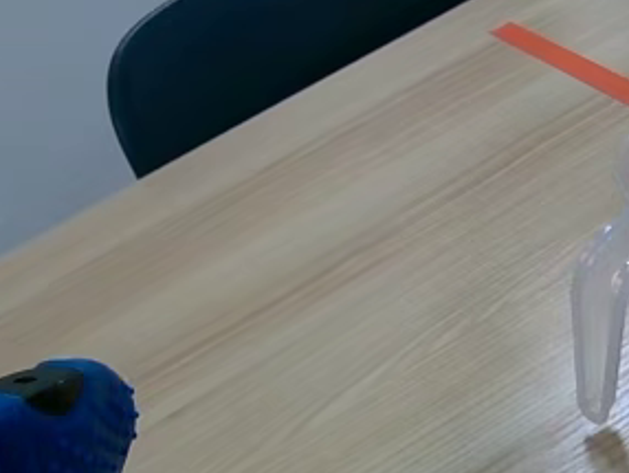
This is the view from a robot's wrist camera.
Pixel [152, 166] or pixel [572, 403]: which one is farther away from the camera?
I think pixel [152, 166].
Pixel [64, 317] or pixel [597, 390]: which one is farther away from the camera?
I think pixel [64, 317].
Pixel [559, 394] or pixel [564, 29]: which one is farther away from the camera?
I think pixel [564, 29].
